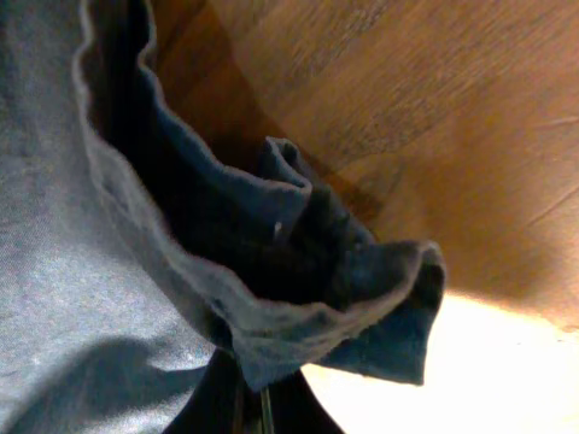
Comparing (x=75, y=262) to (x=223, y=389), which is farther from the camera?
(x=75, y=262)

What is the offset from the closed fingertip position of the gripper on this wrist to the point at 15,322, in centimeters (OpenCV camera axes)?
(-7.0, -0.3, 1.2)

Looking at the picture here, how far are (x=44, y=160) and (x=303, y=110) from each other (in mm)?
62

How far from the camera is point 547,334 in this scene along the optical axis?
78mm

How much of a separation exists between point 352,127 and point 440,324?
0.045 m

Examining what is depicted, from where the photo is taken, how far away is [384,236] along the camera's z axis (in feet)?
0.246

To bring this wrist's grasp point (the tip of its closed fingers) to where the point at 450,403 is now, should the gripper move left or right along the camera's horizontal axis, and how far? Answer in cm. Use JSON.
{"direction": "right", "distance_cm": 4.6}

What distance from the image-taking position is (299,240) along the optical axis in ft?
0.255

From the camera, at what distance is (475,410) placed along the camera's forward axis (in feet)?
0.298

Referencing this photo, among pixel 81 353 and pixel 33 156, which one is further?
pixel 81 353

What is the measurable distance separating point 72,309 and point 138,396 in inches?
1.32

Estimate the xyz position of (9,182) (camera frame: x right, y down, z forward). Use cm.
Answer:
(-6.8, -0.8, 8.7)

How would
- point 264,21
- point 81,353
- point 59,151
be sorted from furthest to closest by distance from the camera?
point 81,353 → point 59,151 → point 264,21

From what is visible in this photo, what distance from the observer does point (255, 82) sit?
0.217ft

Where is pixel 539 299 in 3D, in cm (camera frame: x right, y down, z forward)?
(4.4, 1.5, 7.4)

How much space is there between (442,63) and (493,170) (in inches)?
0.75

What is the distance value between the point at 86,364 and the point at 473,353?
10.4cm

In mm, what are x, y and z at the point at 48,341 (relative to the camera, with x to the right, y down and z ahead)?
(-72, 37, 109)

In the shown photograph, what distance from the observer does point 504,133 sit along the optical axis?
0.062 m

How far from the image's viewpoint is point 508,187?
0.066 m

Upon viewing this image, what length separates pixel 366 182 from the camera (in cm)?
7.1

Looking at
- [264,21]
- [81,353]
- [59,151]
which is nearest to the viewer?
[264,21]

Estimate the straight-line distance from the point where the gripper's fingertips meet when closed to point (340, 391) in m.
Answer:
0.024

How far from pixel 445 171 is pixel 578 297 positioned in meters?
0.033

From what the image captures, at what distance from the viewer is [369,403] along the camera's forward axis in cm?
9.8

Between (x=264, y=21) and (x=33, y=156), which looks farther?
(x=33, y=156)
